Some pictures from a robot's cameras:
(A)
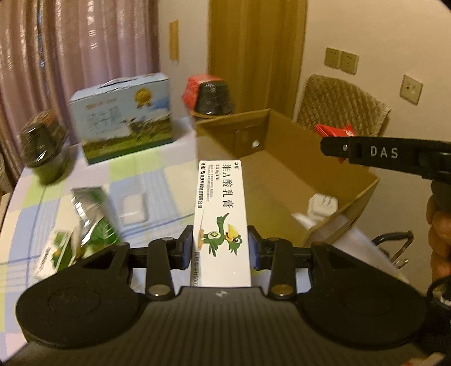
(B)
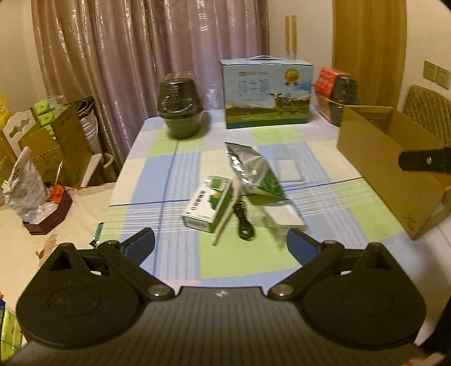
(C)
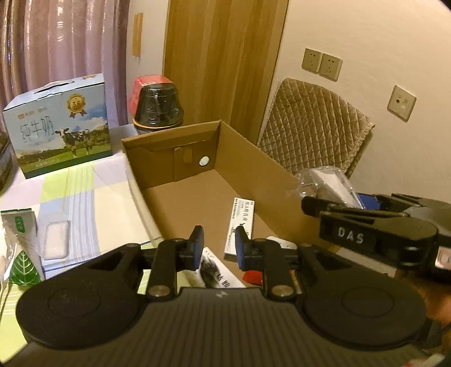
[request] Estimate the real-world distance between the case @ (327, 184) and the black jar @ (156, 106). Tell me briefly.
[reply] Around 401mm, point to point.
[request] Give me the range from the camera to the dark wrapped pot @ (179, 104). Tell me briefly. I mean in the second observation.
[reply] It's about 516mm away.
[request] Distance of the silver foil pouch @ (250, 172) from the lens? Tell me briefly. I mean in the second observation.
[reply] I'd estimate 410mm.
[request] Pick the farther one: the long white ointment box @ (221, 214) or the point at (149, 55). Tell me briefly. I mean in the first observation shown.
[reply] The point at (149, 55) is the farther one.
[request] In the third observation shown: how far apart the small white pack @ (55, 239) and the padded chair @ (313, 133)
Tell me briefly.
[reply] Approximately 810mm.
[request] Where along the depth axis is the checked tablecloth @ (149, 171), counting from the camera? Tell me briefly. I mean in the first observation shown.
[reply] The checked tablecloth @ (149, 171) sits about 515mm away.
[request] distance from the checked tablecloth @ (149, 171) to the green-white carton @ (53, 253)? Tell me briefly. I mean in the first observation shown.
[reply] Straight line: 311mm.
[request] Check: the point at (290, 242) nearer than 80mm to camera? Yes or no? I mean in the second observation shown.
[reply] No
